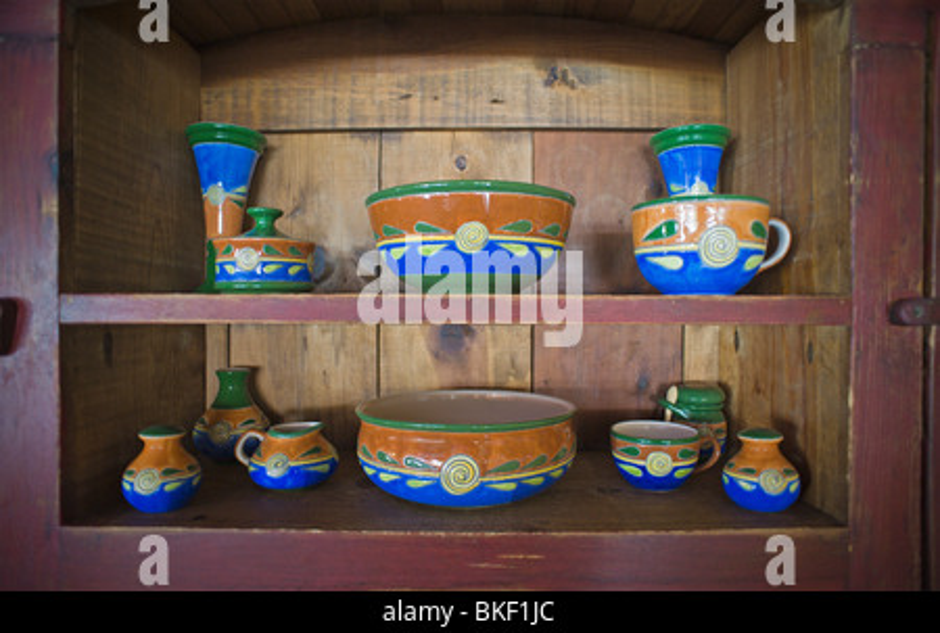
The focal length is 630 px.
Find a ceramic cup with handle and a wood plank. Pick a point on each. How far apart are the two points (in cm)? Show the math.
Ceramic cup with handle: pixel (659, 452), depth ~ 68.9 cm
Wood plank: pixel (517, 312), depth ~ 59.7 cm
Difference in the image plane ~ 22.3 cm
Depth difference = 68.9 - 59.7 = 9.2 cm
Total distance = sqrt(difference in the image plane**2 + depth difference**2) = sqrt(22.3**2 + 9.2**2) = 24.1 cm
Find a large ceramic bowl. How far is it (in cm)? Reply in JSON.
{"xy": [466, 446], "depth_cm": 62.4}
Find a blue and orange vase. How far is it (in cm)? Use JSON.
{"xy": [224, 178], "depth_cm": 80.5}
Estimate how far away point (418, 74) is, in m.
0.85
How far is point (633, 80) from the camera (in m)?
0.86
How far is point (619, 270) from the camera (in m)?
0.87
